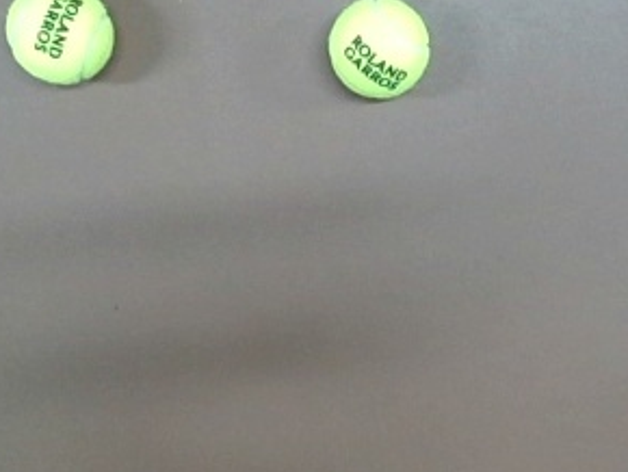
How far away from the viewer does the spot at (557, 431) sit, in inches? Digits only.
25.3

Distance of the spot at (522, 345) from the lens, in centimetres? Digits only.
63.3

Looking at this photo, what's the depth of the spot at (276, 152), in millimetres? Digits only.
623

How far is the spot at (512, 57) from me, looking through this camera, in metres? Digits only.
0.591

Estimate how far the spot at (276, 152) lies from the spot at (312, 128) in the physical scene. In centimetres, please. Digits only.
3.2

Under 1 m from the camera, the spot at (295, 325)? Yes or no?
yes

